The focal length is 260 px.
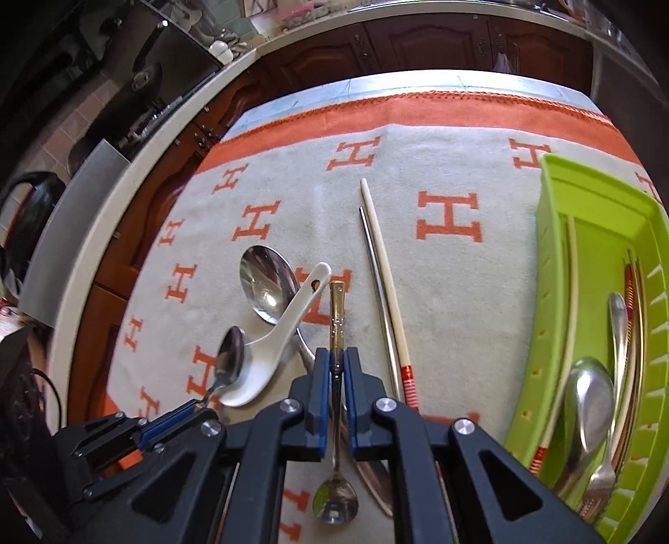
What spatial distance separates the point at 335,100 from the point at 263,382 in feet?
1.211

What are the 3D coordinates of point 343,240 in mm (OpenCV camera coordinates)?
(6, -35, 186)

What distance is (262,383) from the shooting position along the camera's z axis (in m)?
0.152

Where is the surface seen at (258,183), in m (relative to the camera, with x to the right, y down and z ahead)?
(-0.087, -0.118, 0.264)

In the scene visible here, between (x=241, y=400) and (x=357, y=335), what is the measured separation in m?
0.089

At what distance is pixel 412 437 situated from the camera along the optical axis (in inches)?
2.48

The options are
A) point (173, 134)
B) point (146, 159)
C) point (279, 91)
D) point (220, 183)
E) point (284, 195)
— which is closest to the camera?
point (284, 195)

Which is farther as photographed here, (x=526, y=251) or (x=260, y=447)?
(x=526, y=251)

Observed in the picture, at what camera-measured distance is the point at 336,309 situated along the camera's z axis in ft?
0.460

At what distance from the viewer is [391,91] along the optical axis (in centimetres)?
26.9

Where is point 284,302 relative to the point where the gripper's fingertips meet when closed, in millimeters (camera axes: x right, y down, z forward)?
(-35, -27, 39)

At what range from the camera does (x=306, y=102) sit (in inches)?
13.21

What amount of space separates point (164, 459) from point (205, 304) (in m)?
0.186

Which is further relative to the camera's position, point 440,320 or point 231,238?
point 231,238

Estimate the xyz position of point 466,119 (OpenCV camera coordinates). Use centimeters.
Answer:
(13.6, -17.4, 19.7)

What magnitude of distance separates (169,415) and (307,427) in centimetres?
11.7

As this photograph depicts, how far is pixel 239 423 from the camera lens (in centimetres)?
7.4

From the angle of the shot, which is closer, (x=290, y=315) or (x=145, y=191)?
(x=290, y=315)

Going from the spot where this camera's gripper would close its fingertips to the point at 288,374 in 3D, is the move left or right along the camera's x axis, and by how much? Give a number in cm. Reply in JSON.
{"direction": "left", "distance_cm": 3.2}

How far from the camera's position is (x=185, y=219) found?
11.96 inches

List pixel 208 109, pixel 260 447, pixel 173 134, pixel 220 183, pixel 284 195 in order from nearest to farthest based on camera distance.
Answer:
pixel 260 447
pixel 284 195
pixel 220 183
pixel 173 134
pixel 208 109

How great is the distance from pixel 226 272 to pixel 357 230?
0.410ft

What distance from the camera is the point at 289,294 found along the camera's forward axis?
0.168m

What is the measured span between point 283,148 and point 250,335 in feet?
0.755

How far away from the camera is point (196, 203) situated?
30.9cm

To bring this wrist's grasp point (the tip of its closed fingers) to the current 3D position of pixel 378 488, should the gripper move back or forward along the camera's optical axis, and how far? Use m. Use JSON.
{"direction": "back", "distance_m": 0.020}

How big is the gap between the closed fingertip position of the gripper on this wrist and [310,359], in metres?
0.032
